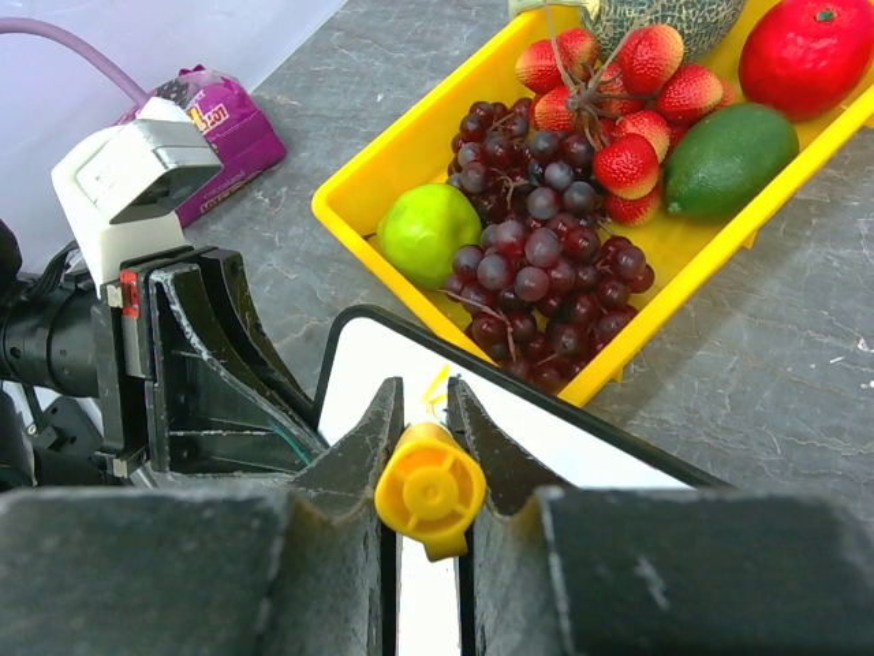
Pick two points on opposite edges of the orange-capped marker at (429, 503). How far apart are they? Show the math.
Real size ≈ 1.4 cm
Edges: (412, 537), (458, 446)
Size in the image = sqrt((458 - 412)^2 + (537 - 446)^2) = 102 px
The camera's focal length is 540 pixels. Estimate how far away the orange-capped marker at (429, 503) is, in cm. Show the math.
Depth = focal length * real size / size in the image = 540 * 1.4 / 102 = 7.4 cm
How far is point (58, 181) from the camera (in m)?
0.210
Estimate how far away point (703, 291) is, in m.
0.352
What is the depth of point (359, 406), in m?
0.246
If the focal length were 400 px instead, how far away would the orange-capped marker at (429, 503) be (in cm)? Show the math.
Depth = focal length * real size / size in the image = 400 * 1.4 / 102 = 5.5 cm
